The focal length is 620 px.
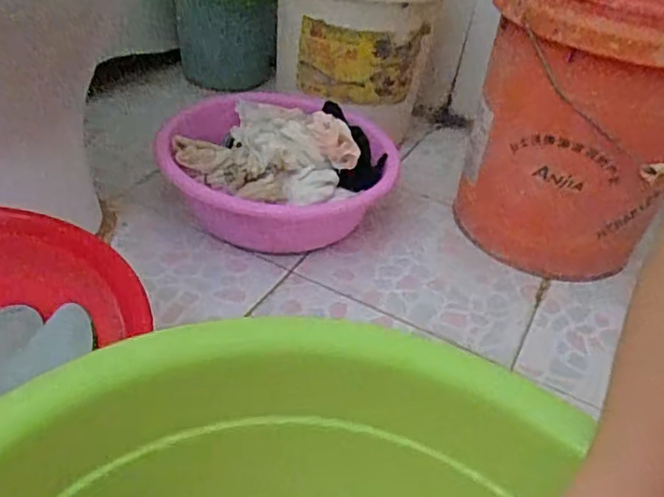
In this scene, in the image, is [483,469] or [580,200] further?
[580,200]

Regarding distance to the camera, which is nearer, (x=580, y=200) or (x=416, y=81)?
(x=580, y=200)

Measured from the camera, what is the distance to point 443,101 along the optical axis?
45.76 inches

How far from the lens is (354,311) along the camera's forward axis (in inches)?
30.65

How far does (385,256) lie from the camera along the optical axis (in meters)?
0.862

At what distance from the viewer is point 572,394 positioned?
713mm

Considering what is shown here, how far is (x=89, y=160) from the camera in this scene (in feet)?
3.011

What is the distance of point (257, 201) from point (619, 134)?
426mm

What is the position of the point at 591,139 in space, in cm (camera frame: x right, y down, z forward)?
(30.9, -13.0, 75.8)

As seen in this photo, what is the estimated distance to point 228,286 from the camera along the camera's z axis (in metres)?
0.769

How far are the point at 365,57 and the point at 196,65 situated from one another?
454 mm

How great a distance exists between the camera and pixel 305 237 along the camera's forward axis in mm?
820

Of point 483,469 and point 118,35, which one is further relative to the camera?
point 118,35

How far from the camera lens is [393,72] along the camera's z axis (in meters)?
1.000

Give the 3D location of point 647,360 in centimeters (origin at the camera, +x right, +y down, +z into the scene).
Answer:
(17.6, 6.2, 35.7)

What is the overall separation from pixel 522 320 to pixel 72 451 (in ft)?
1.877

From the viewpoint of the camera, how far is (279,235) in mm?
806

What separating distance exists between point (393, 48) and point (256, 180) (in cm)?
37.9

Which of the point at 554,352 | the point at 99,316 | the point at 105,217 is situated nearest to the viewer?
the point at 99,316

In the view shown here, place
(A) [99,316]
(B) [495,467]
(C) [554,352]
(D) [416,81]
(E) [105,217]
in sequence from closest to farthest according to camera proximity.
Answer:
1. (B) [495,467]
2. (A) [99,316]
3. (C) [554,352]
4. (E) [105,217]
5. (D) [416,81]

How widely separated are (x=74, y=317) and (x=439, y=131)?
0.808 meters

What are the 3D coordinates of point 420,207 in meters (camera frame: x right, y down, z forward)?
(0.143, -0.067, 1.019)

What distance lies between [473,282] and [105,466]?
1.853 feet
